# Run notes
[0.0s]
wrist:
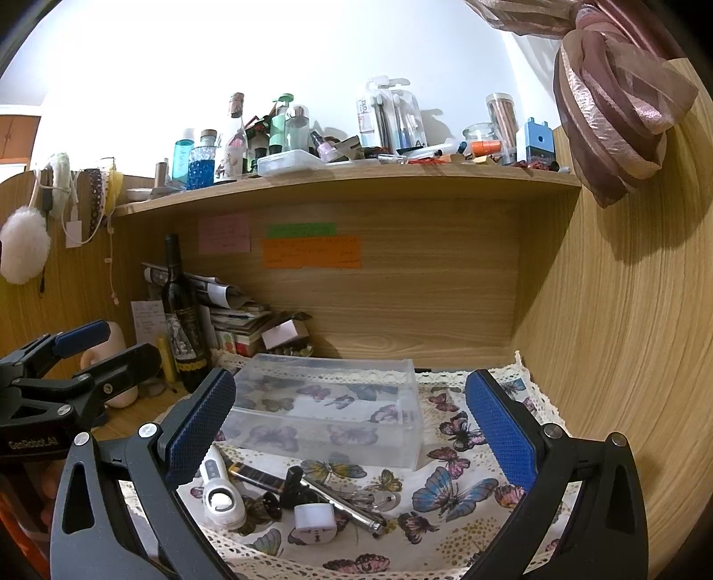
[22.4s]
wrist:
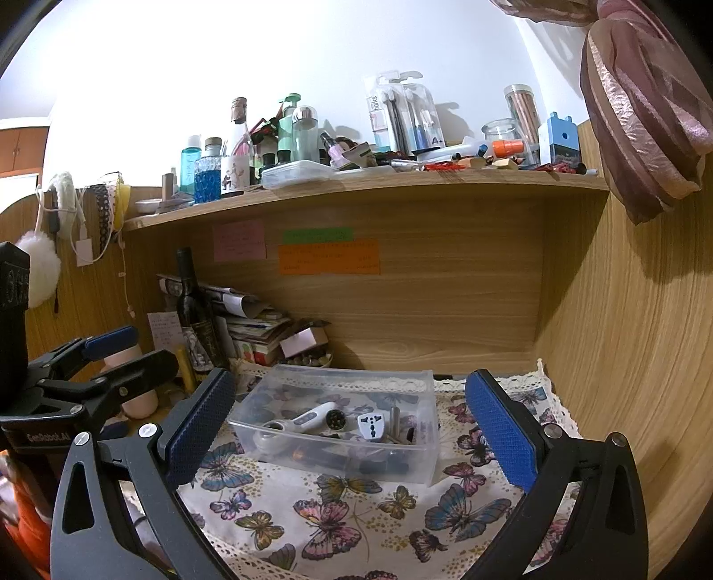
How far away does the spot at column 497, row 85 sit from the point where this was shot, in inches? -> 14.2
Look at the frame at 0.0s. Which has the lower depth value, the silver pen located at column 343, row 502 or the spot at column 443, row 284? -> silver pen located at column 343, row 502
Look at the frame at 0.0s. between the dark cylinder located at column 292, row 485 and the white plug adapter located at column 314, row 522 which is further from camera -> dark cylinder
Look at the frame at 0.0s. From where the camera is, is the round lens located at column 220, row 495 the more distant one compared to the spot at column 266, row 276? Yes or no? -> No
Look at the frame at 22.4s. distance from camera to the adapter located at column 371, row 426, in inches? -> 13.4
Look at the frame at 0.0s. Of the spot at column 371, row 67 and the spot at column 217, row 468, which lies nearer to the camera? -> spot at column 217, row 468
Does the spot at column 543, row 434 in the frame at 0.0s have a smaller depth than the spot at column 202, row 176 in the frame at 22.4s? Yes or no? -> Yes
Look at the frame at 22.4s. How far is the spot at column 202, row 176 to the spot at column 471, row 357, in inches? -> 22.8
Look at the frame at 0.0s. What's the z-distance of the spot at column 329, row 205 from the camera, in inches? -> 20.1
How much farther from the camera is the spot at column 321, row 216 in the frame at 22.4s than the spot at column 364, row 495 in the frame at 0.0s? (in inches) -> 10.5
